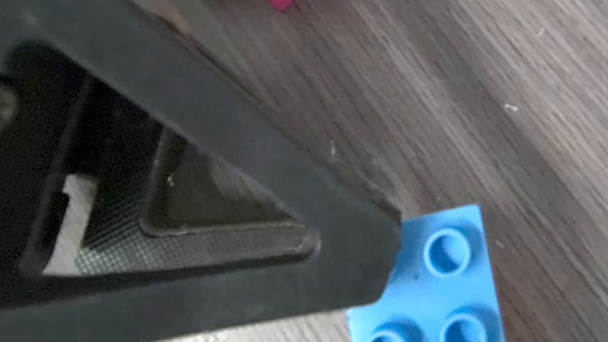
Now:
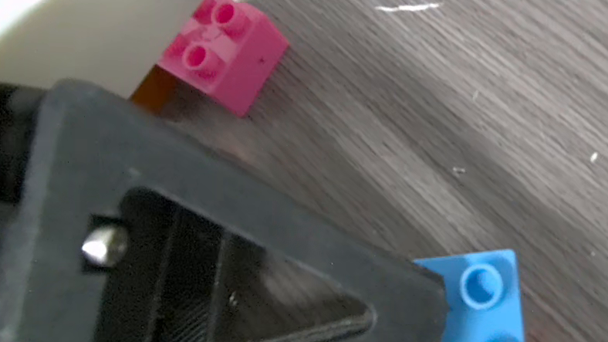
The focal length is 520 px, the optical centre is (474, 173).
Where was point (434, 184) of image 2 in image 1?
[483, 115]
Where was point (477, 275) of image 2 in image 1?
moved
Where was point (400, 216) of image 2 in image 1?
[443, 142]
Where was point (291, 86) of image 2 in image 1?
out of view
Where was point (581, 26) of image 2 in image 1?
out of view
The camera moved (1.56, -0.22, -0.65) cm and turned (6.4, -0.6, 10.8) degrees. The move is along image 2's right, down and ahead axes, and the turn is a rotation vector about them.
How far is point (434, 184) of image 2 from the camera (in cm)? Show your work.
Same point in image 1: (483, 115)
Lens distortion: small
Corrected for the turn = (483, 115) rotated by (-6.4, 0.6, -10.8) degrees = (483, 172)
Disparity in x = 483 - 434 = 49 px
Pixels from centre = 483 - 474 = 9 px
Depth = (focal length · move right - pixels from centre · move ahead) / disparity = (520 · 1.56 - 9 · (-0.65)) / 49 = (811.2 - (-5.85)) / 49 = 817.05 / 49 = 16.7 cm
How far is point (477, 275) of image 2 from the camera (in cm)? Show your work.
Same point in image 1: it moved, so can't triangulate
Depth by eye ≈ 11.8 cm
